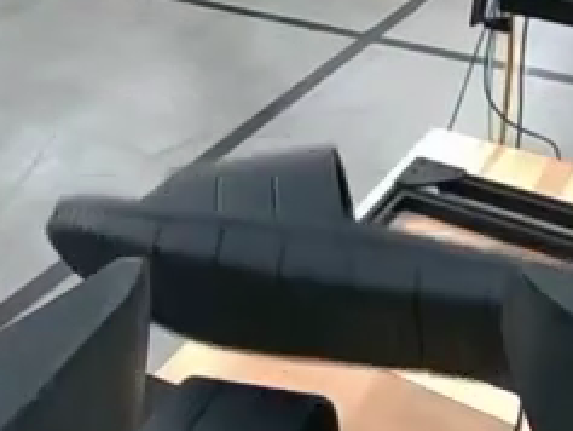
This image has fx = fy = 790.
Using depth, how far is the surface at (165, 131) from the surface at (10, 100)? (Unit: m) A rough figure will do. about 0.70m
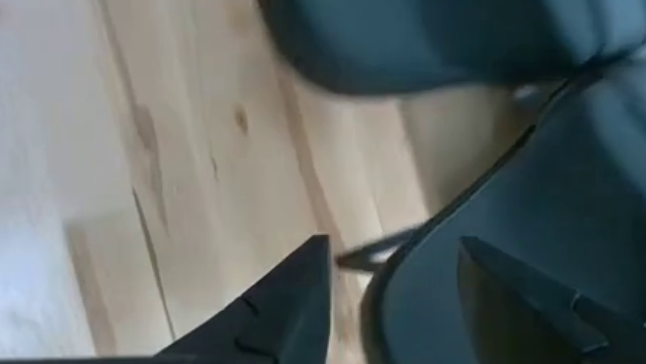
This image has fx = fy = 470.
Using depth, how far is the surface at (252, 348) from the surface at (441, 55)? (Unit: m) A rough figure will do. about 0.18m
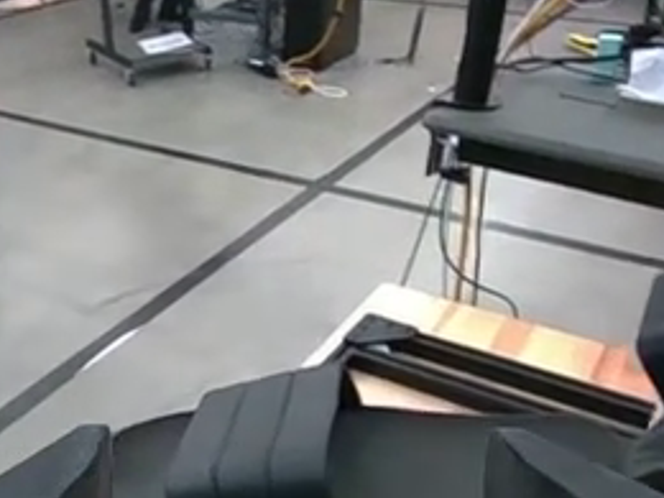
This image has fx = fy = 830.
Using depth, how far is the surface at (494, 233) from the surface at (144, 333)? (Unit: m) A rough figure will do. about 1.30m
